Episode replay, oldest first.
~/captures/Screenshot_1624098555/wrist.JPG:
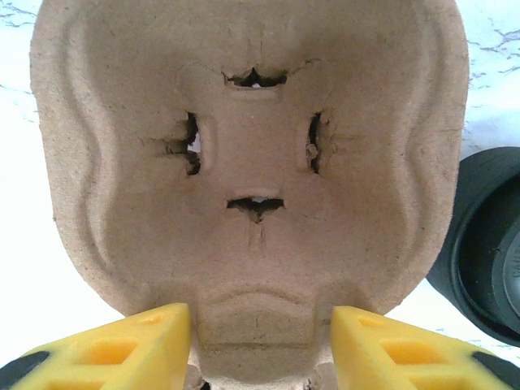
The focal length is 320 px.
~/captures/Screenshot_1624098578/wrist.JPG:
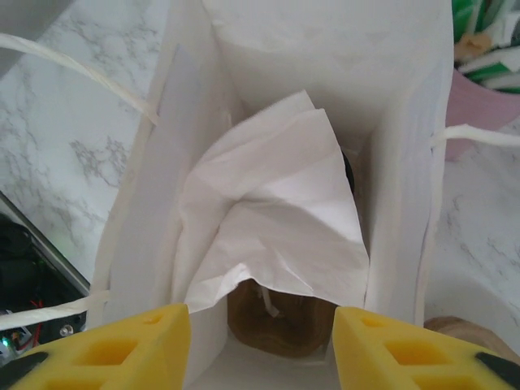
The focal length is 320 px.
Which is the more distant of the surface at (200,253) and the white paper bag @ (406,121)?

surface at (200,253)

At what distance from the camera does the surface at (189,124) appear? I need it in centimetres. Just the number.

17.3

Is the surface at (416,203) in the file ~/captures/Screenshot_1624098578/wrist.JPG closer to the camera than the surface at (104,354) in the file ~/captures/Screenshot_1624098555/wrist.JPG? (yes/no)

no

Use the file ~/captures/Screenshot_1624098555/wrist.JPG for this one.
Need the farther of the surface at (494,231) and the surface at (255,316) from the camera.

surface at (494,231)

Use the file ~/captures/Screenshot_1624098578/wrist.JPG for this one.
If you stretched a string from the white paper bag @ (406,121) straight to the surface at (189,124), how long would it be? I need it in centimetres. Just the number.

11.2

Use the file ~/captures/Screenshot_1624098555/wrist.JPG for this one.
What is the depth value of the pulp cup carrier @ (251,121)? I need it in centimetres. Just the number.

10.8

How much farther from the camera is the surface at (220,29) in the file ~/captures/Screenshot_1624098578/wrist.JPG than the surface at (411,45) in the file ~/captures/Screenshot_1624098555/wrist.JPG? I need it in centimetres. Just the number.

9.8

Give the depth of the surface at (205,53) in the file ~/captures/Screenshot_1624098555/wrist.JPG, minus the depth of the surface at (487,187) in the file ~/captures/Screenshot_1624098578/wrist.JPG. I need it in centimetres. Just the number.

-26.9

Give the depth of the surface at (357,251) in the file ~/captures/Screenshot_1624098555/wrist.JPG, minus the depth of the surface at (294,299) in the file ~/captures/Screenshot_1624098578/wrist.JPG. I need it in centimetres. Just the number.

-26.6

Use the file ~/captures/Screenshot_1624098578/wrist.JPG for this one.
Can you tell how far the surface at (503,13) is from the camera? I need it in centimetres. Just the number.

19.5

